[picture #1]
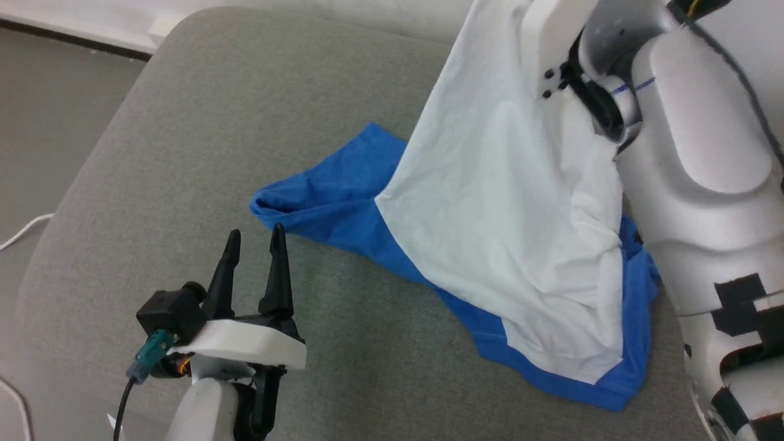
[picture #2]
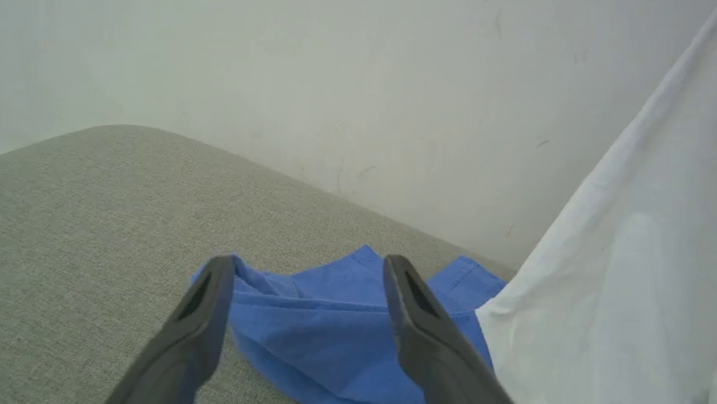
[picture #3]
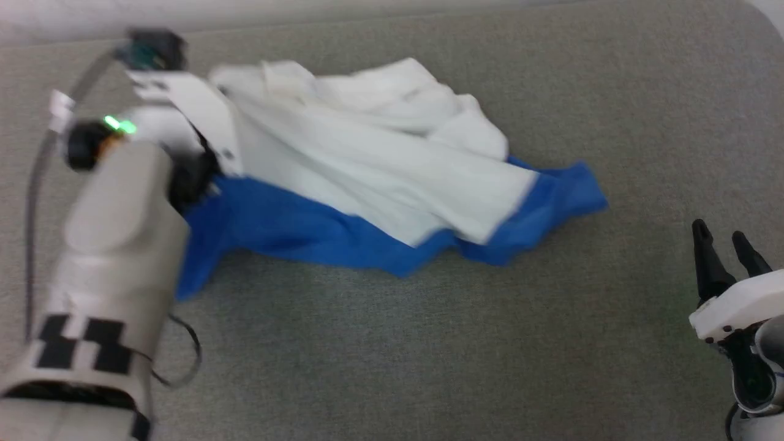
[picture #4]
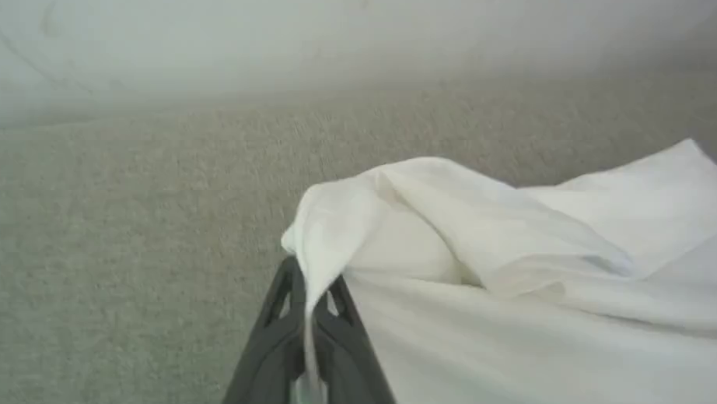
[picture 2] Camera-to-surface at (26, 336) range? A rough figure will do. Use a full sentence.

The camera sees the surface at (26, 336) at a depth of 18 cm.

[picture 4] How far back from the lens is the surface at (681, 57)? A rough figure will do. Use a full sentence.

The surface at (681, 57) lies at roughly 35 cm from the camera.

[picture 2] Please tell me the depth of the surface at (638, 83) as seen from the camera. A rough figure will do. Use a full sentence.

Judging by eye, the surface at (638, 83) is 47 cm from the camera.

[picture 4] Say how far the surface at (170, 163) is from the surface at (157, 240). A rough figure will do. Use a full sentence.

The segment joining the surface at (170, 163) and the surface at (157, 240) has a length of 6 cm.

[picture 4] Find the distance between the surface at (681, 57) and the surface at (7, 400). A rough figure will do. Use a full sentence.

Between the surface at (681, 57) and the surface at (7, 400), the distance is 52 cm.

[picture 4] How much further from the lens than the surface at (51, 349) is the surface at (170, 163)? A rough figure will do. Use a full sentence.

From the camera, the surface at (170, 163) is more distant than the surface at (51, 349) by 7 cm.

